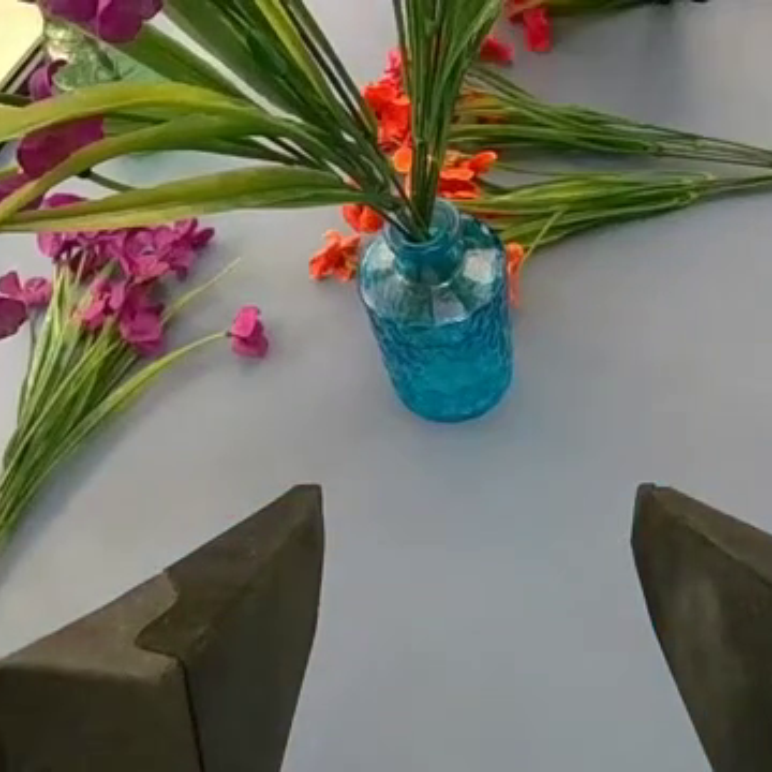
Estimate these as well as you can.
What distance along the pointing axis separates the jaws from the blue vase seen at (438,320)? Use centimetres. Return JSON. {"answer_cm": 17.2}
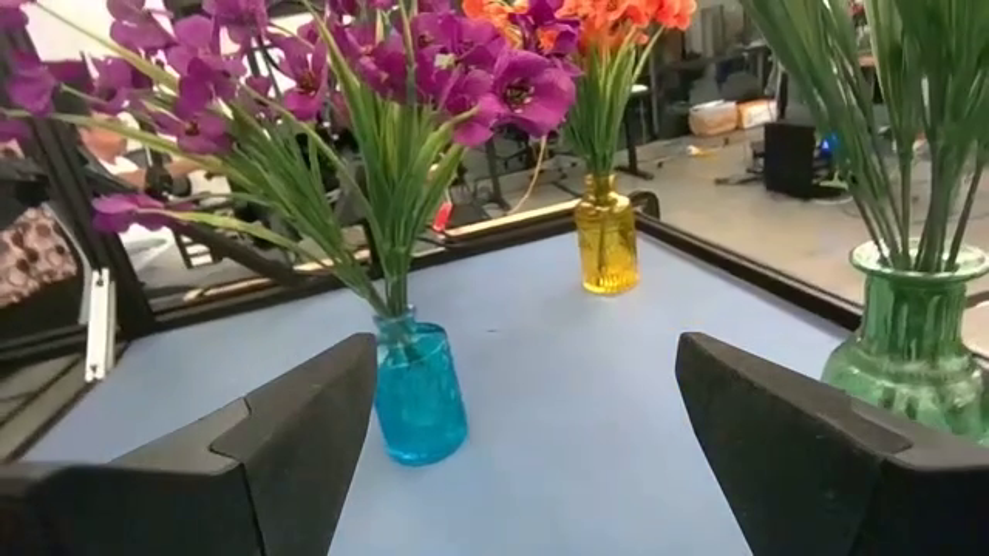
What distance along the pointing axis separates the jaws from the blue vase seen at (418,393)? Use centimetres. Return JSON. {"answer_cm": 19.5}
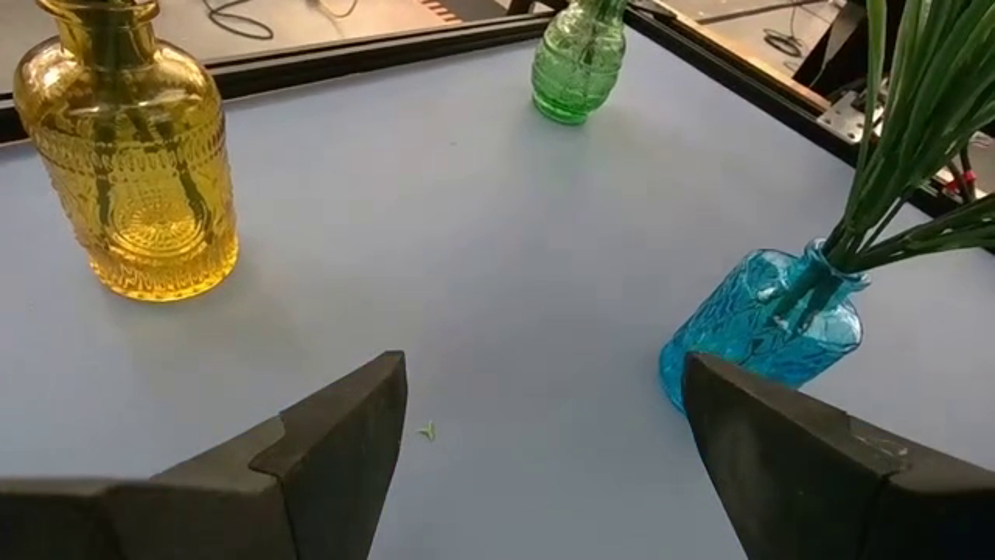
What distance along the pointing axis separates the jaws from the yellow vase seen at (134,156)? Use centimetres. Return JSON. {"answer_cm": 9.5}
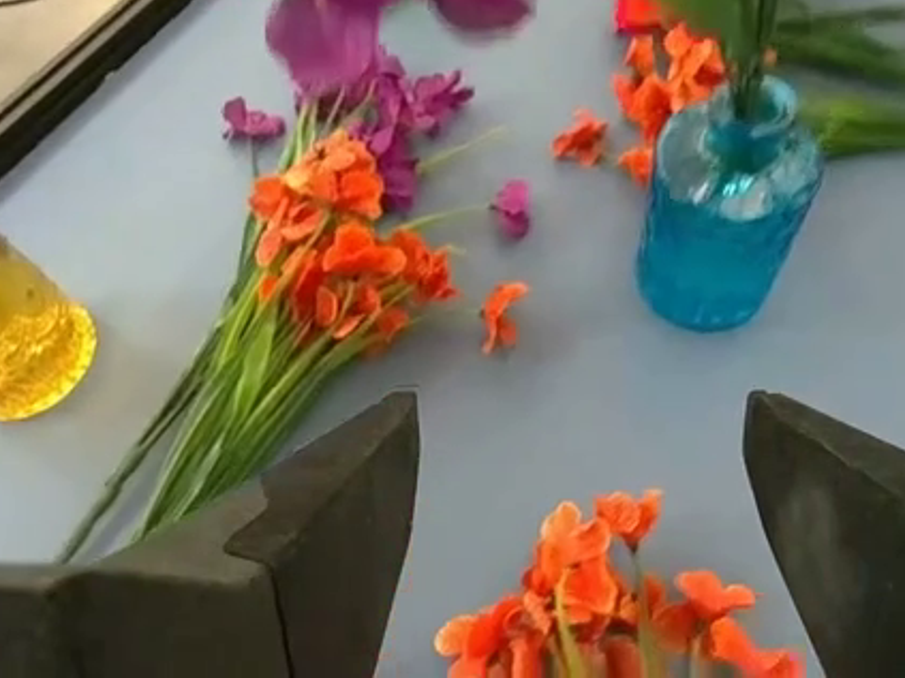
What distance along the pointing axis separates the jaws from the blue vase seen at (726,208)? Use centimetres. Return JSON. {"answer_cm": 15.1}
